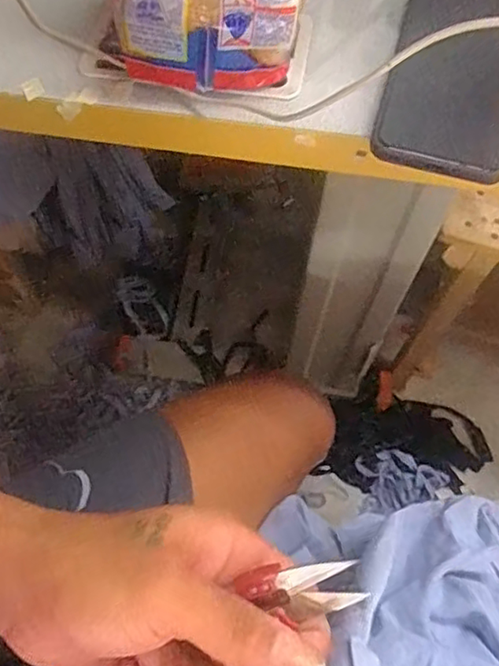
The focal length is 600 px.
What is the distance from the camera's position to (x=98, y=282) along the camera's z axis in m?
1.08

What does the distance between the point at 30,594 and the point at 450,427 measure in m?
0.89

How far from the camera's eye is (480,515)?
0.49 m

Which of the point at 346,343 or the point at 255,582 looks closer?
the point at 255,582

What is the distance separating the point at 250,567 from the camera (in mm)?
275

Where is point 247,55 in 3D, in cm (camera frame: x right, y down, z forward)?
(-0.1, -16.8, 34.4)

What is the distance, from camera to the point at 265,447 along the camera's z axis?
52.5 cm

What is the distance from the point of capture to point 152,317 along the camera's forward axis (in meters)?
0.98

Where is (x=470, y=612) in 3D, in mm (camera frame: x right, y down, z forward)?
(143, 179, 423)

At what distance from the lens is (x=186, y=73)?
351 millimetres

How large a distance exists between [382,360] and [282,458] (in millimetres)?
623

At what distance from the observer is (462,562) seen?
1.462 ft

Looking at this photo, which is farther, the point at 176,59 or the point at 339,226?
the point at 339,226

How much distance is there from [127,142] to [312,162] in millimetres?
125

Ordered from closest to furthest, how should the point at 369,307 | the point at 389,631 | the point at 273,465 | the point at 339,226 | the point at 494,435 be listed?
the point at 389,631
the point at 273,465
the point at 339,226
the point at 369,307
the point at 494,435

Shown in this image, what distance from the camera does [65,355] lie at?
106.4cm

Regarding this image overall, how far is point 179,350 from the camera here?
1.03 metres

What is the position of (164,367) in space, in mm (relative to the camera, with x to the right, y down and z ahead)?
(-146, 56, 1043)

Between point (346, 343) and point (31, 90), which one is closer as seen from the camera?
point (31, 90)

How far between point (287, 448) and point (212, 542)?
268 mm

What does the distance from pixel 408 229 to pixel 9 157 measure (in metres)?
0.45

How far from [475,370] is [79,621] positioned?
3.123 ft

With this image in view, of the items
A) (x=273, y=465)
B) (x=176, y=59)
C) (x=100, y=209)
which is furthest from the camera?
(x=100, y=209)
